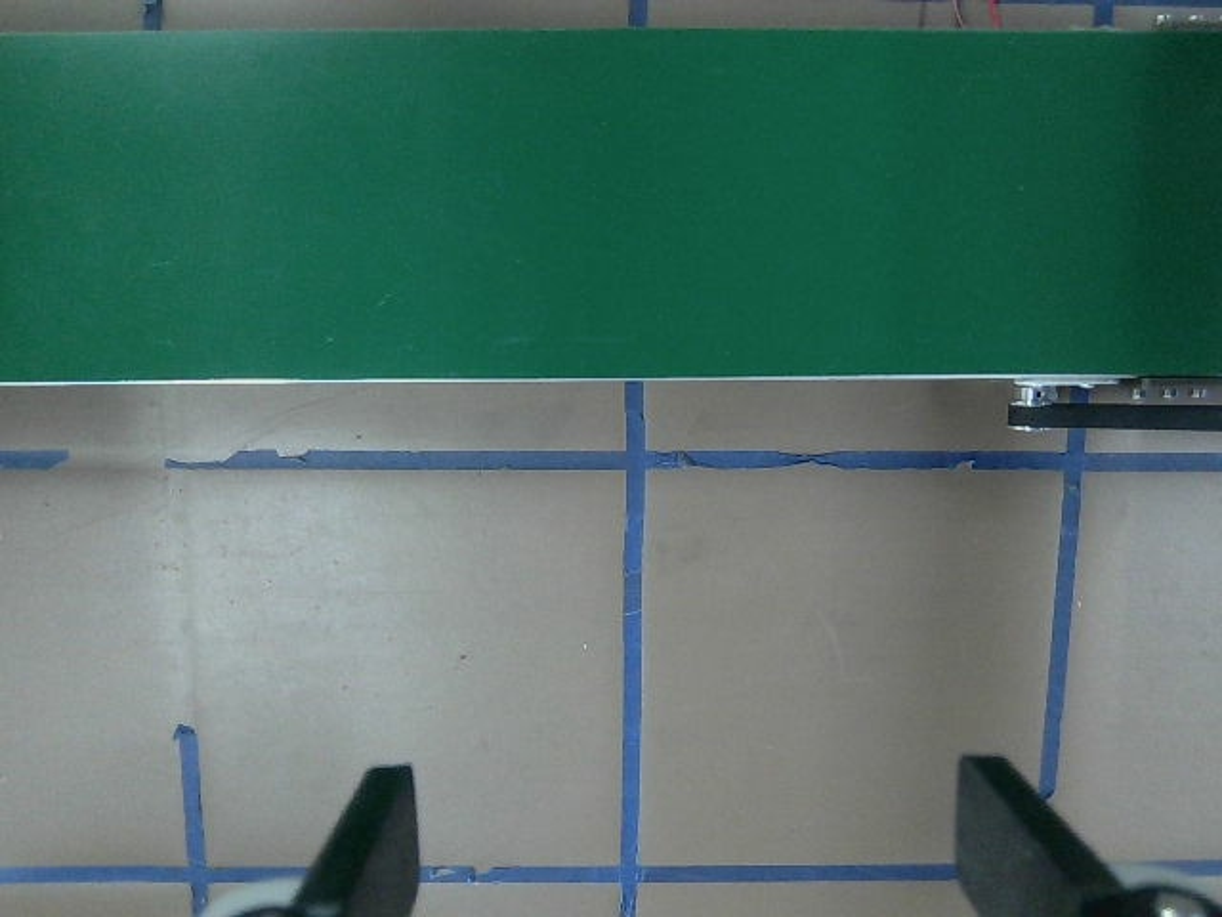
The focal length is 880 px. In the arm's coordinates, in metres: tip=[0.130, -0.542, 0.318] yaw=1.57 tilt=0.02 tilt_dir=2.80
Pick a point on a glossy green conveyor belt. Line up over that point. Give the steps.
Glossy green conveyor belt: at (239, 205)
Going straight down, the gripper lands at: (635, 522)
Offset right in the image ≈ -0.172 m
Offset up in the image ≈ 0.155 m
Image right, in the arm's axes = (cos(yaw), sin(yaw)) = (cos(1.57), sin(1.57)) = (0.001, 1.000)
Image up, in the arm's axes = (-sin(yaw), cos(yaw)) = (-1.000, 0.001)
Move = offset right × image right + offset up × image up = -0.172 × (0.001, 1.000) + 0.155 × (-1.000, 0.001) = (-0.155, -0.172) m
Target = tip + move = (0.130, -0.542) + (-0.155, -0.172) = (-0.025, -0.714) m
Distance to move = √((-0.155)² + (-0.172)²) = 0.232 m
Already lined up (within 0.02 m)? 0.232 ≥ 0.02, so no
